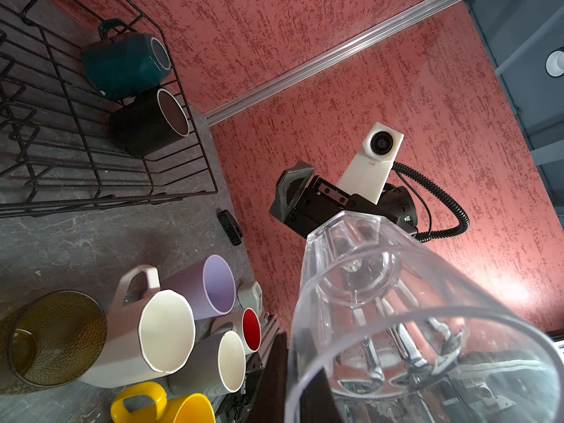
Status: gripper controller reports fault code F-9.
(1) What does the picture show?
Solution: A tilted wrist-camera view shows several mugs and cups on a grey surface beside a wire rack, with a clear cup close to the camera and a robot arm in the background.
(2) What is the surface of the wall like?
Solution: The wall has a rough, mottled texture.
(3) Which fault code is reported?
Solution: The gripper controller reports fault code F-9.
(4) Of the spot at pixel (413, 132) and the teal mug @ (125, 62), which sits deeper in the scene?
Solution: spot at pixel (413, 132)
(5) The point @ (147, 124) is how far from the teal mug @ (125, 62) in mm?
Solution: 98
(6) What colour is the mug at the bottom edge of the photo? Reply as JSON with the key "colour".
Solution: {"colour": "yellow"}
